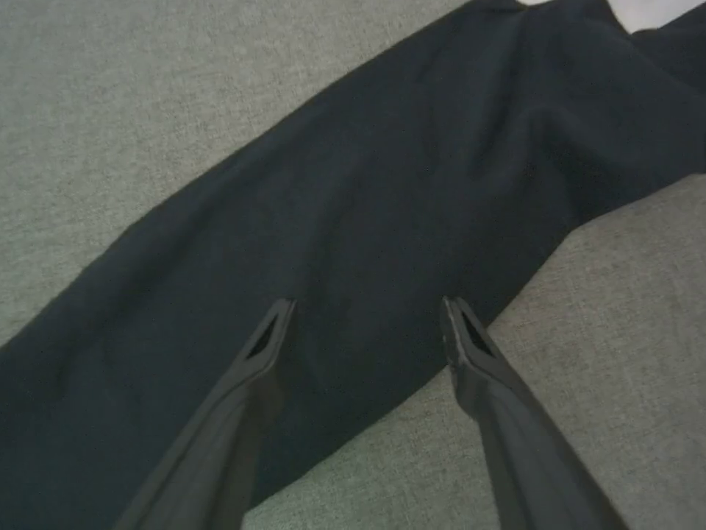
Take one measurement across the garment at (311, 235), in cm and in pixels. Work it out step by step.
True span ≈ 12.1 cm
Endpoints: (246, 146), (421, 385)
Span in pixels = √((421 - 246)² + (385 - 146)²) = 296 px
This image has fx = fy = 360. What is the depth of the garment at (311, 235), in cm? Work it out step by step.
Depth = focal length × true span / span in pixels = 360 × 12.1 / 296 = 14.7 cm
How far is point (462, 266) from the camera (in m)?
0.145
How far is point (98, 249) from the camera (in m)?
0.142
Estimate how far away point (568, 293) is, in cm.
15.0
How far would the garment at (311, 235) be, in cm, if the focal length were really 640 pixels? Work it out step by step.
Depth = focal length × true span / span in pixels = 640 × 12.1 / 296 = 26.2 cm
